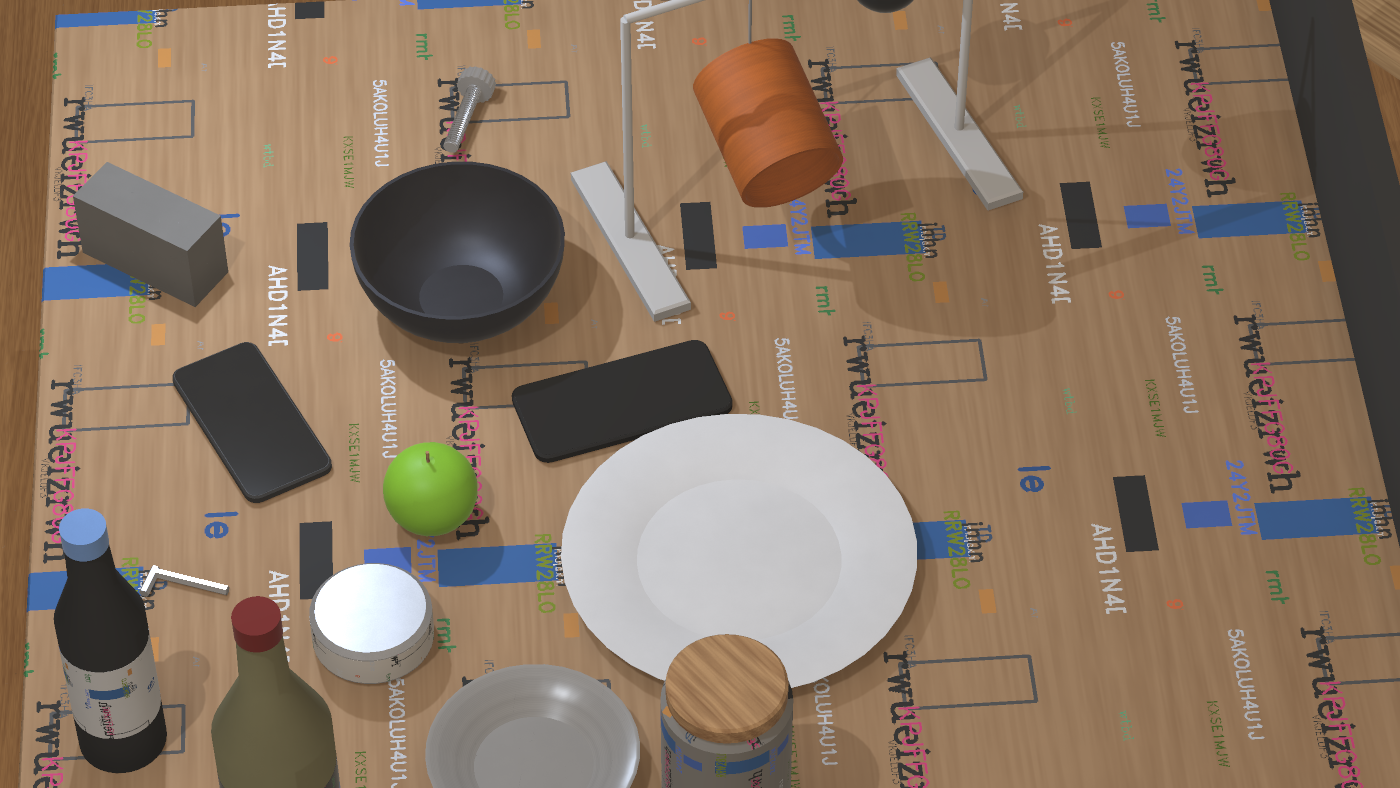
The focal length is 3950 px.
How far does the spot at (153,213) sit from the spot at (854,249) (meters)?
Answer:
0.53 m
Find which of the bottle @ (271,713) and the plate @ (740,545) lies farther from the camera.
Answer:
The plate
Give me the direct distance from the spot at (614,154) to the plate @ (740,545). (Unit: meters)
Answer:
0.40 m
I need the actual distance from the bottle @ (271,713) to the block @ (151,234), not the on-screen one. (Unit: meters)
Answer:
0.60 m
At what distance from the camera does the spot at (1341,775) appear (meters)?
Answer:
2.68 m
How far from the camera would you say the block @ (151,234) is (meters)?
Answer:
2.92 m
which of the spot at (277,731) and the spot at (614,154) does the camera see from farther away
Answer:
The spot at (614,154)
Checking: how far is the mug @ (767,123) from my camera right now (meters)?
Answer:
2.86 m
